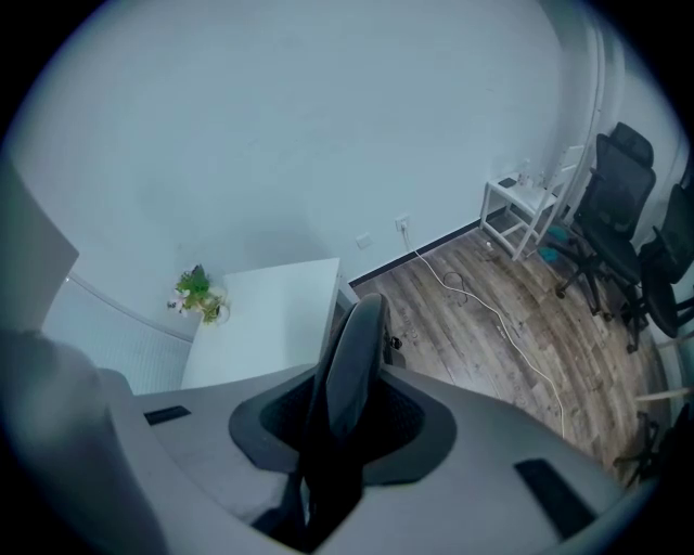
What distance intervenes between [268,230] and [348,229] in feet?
1.38

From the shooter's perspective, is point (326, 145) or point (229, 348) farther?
point (326, 145)

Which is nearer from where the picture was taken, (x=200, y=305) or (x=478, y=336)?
(x=200, y=305)

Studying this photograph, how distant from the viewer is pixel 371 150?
22.93 inches

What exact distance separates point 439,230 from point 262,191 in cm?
114.2

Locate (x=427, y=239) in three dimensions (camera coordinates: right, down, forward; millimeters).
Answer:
(590, -318, 1121)

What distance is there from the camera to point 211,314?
1.376ft

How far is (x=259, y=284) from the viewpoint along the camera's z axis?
496 millimetres

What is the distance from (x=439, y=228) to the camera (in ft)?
3.49

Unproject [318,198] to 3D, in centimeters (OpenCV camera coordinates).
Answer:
(-13.7, -38.1, 69.6)

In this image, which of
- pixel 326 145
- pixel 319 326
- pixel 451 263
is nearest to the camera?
pixel 319 326

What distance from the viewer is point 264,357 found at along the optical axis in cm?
34.8

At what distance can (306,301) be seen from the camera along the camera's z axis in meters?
0.39

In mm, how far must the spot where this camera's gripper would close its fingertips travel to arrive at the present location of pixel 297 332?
272

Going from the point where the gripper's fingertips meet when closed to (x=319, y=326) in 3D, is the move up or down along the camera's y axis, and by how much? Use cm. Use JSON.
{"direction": "down", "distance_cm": 4.3}

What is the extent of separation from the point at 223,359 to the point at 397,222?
1041mm

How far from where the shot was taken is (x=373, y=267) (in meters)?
1.19

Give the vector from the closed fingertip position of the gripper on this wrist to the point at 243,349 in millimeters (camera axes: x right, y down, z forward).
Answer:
(-280, 133, 279)

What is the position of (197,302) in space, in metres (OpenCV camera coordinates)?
(-0.500, 0.070, 0.430)

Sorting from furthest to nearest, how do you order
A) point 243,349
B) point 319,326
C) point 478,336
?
point 478,336 → point 243,349 → point 319,326

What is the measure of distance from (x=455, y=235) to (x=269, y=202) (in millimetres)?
1332

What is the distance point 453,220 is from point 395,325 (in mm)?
879

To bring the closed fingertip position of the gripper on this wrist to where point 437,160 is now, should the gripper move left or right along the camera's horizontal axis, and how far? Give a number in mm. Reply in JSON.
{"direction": "right", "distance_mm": 471}

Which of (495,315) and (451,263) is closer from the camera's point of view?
(495,315)

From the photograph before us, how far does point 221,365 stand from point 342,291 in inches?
17.15

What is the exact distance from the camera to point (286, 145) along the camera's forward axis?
1.601ft

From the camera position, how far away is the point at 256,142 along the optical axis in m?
0.44
